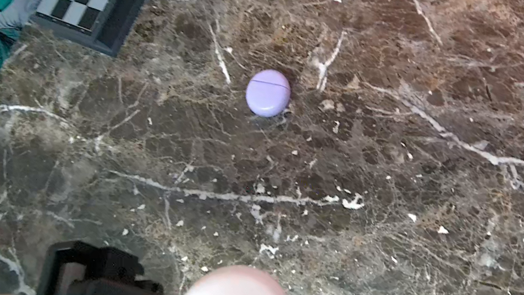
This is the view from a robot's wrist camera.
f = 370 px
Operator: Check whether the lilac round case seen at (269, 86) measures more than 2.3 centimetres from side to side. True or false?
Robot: true
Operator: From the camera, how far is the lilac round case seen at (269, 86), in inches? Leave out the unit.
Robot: 15.8
